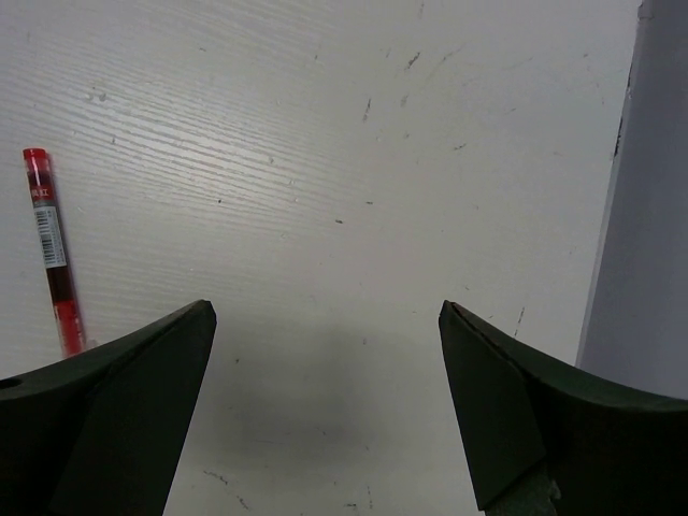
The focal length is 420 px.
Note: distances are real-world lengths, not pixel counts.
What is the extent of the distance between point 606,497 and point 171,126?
0.767ft

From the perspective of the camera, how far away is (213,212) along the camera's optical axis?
0.230 m

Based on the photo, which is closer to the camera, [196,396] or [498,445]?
[498,445]

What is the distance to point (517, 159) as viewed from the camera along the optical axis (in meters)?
0.279

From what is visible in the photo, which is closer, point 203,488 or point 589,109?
point 203,488

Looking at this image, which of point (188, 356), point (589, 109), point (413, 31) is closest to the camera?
point (188, 356)

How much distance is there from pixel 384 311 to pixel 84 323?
164 millimetres

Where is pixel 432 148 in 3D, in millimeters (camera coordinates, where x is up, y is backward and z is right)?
(72, -263, 55)

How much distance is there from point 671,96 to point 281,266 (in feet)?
1.029

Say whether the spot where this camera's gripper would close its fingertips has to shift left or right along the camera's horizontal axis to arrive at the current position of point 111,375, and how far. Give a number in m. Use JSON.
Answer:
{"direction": "left", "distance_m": 0.041}

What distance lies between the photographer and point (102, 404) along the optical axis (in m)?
0.081

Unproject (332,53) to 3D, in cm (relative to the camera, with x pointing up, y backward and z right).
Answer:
(12.3, -24.4, -0.7)

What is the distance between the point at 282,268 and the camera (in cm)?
24.1

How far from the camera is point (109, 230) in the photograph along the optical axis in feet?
0.711

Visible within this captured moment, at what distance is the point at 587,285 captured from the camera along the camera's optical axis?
298mm

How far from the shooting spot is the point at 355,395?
255 millimetres

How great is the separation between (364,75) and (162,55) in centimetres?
11.2

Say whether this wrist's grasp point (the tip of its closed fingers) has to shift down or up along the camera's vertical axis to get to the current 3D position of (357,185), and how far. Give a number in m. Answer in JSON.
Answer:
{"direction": "up", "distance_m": 0.063}

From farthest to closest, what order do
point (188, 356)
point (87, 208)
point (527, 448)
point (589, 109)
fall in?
point (589, 109) > point (87, 208) > point (188, 356) > point (527, 448)

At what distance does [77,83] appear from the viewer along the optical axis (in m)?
0.210

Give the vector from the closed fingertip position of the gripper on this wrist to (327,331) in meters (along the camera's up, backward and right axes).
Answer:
(-0.023, -0.100, -0.004)

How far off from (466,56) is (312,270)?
168 mm

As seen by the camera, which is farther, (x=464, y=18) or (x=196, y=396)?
(x=464, y=18)

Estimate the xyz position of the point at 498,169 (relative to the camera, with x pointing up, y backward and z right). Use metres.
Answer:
(0.062, -0.275, 0.101)

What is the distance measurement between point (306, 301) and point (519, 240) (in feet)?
0.489

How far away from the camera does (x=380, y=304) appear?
257mm

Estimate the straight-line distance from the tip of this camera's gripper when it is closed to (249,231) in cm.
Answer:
10.4
